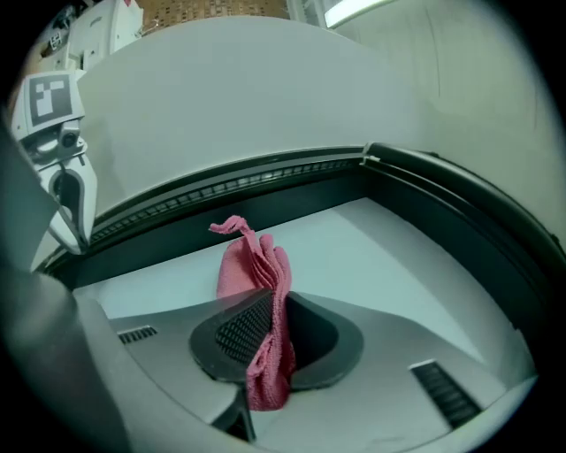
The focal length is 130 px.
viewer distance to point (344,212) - 22.0 centimetres.
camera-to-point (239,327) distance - 6.7 centimetres.
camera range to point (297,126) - 21.7 centimetres.
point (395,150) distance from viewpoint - 17.5 centimetres.
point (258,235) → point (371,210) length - 20.8 centimetres.
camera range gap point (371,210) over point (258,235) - 3.2 centimetres.
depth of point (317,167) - 18.4 centimetres.
